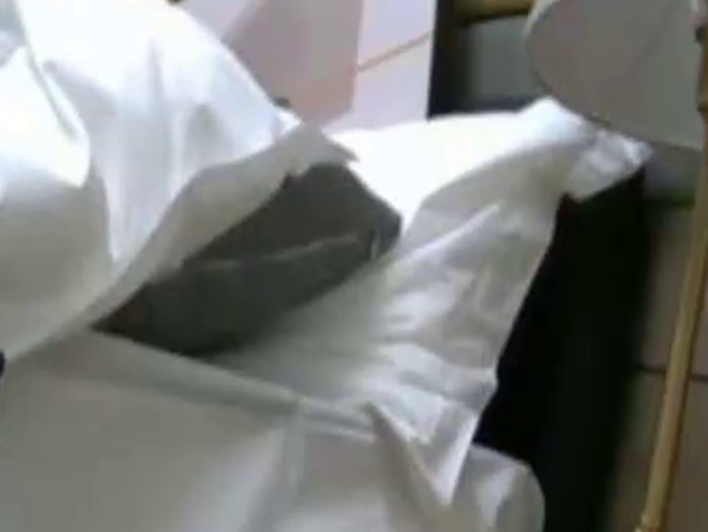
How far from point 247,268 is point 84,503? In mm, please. approximately 228 millimetres
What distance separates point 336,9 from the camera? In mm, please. approximately 1088 millimetres
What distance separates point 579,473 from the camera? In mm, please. approximately 796 millimetres
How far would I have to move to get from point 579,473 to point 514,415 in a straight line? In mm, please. approximately 72 millimetres
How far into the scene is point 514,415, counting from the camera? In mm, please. approximately 822 millimetres
